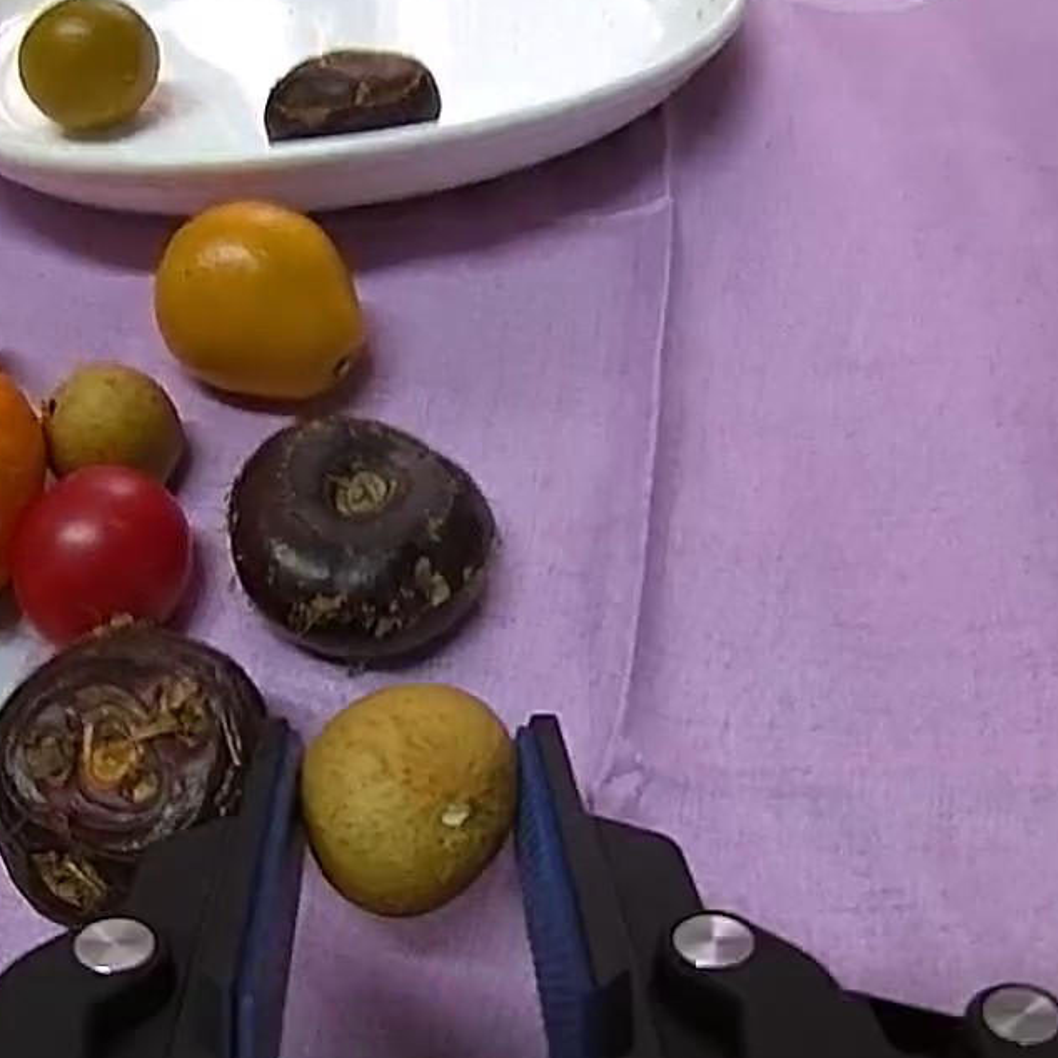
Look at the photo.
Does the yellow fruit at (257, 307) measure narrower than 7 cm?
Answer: Yep
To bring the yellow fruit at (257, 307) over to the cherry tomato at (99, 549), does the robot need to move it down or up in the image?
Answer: down
